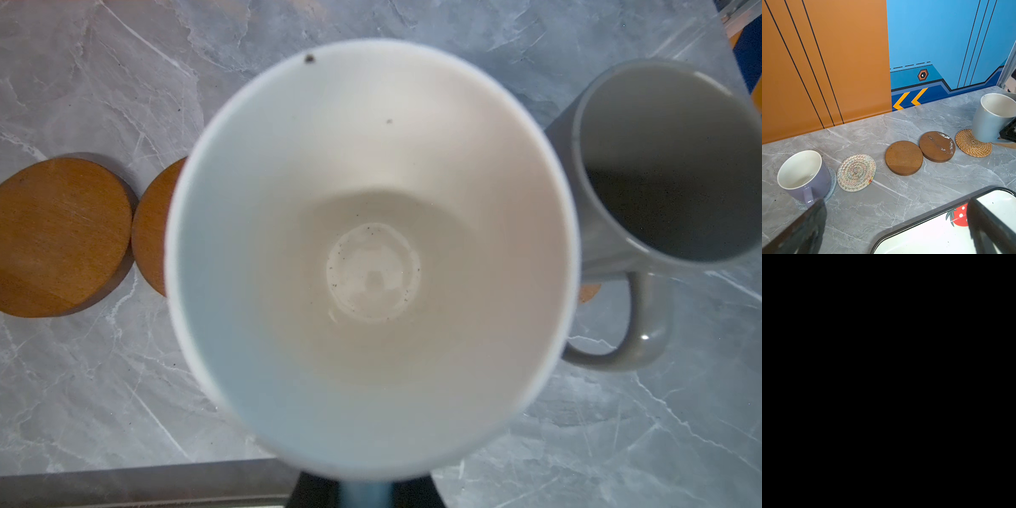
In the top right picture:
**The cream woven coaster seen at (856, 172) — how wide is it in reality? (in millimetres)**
For the cream woven coaster seen at (856, 172), the width is 104 mm.

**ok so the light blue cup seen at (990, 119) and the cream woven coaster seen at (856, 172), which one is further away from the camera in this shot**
Of the two, the light blue cup seen at (990, 119) and the cream woven coaster seen at (856, 172), the farther is the cream woven coaster.

